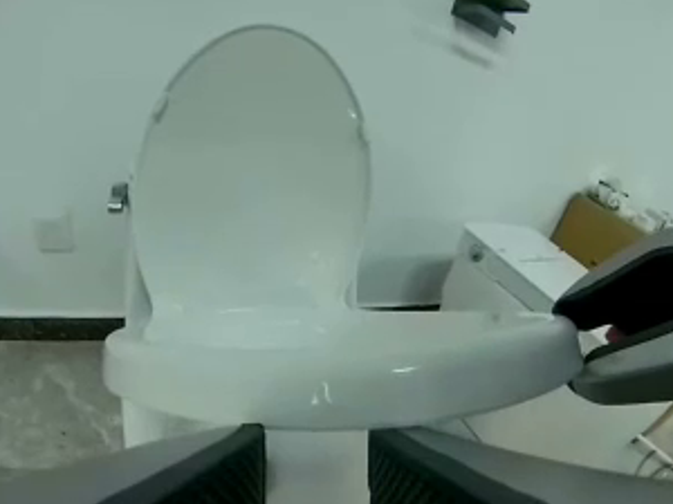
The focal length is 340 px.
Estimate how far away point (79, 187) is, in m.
0.660
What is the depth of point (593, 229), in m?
1.132
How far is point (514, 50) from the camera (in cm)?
80.3
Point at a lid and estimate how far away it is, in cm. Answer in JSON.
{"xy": [254, 166], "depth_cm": 45.9}
